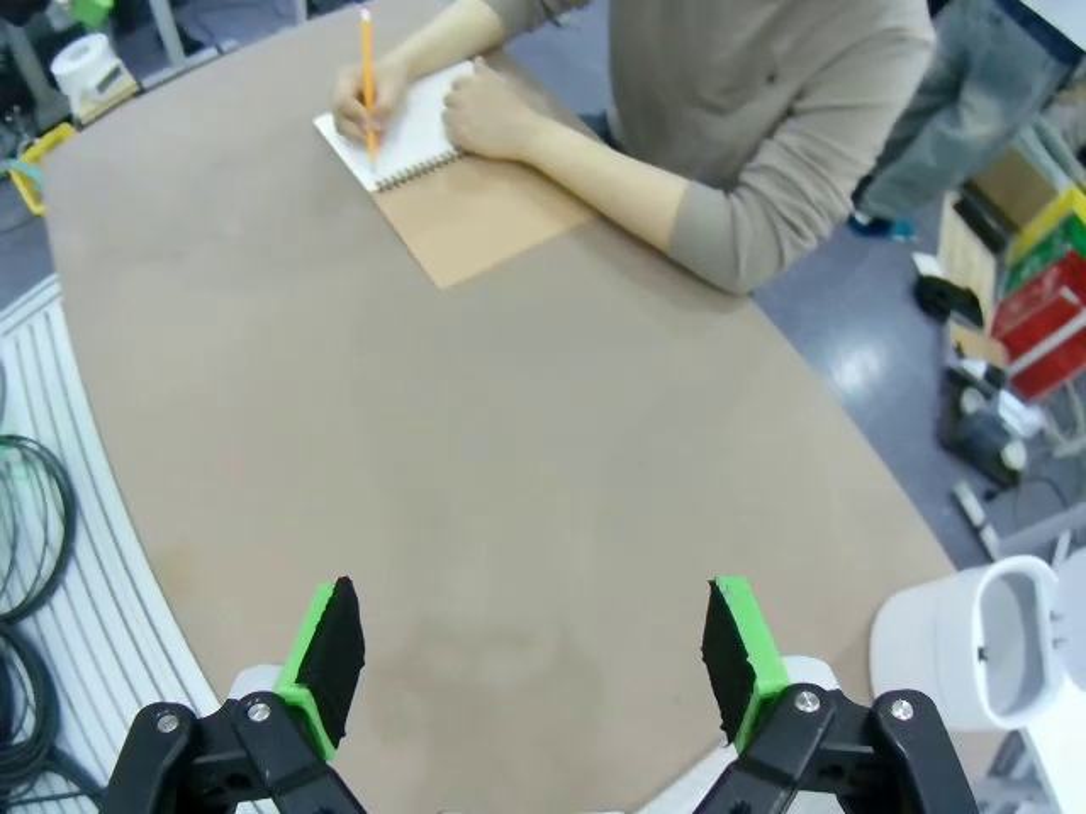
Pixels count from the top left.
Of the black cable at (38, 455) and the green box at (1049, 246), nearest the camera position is the black cable.
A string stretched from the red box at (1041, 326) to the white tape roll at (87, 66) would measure 3.07 metres.
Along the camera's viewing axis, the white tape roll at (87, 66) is 1.18 metres out.
